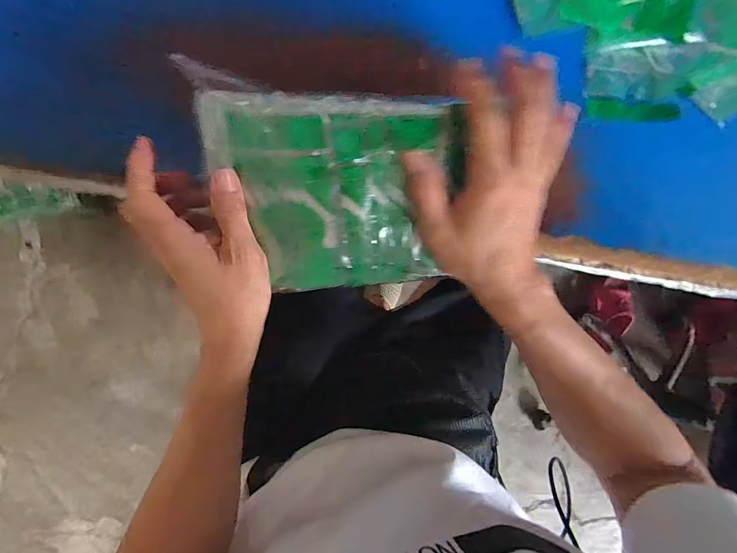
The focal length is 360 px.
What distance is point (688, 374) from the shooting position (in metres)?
1.220

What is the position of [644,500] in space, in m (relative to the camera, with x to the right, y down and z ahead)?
(0.220, 0.178, 0.287)

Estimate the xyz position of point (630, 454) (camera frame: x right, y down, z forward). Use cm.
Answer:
(22.7, 15.4, 31.2)

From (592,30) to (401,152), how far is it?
0.292 meters

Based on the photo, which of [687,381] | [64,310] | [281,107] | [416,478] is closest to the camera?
[281,107]

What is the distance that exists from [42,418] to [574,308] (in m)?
1.594

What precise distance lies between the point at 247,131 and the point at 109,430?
118.7 cm

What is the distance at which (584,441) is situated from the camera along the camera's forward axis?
0.333 m

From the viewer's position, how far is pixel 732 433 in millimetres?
624

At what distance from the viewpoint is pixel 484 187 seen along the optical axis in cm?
25.2

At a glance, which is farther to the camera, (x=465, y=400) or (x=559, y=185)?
(x=465, y=400)

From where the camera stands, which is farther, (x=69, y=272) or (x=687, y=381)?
(x=687, y=381)

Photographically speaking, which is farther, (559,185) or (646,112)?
(646,112)

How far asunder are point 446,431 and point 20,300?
1112mm

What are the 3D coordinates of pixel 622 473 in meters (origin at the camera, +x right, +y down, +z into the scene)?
(0.230, 0.178, 0.326)

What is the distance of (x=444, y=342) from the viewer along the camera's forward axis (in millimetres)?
575

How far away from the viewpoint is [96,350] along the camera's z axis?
1.030m

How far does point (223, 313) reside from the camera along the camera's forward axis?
0.861 ft

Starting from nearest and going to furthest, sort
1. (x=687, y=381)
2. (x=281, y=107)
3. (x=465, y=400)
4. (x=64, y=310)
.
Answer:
(x=281, y=107)
(x=465, y=400)
(x=64, y=310)
(x=687, y=381)

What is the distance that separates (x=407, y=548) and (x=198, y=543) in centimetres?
18.6

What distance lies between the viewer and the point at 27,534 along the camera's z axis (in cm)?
99.9

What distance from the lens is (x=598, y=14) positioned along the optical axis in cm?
37.2

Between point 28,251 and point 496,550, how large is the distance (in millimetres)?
1230
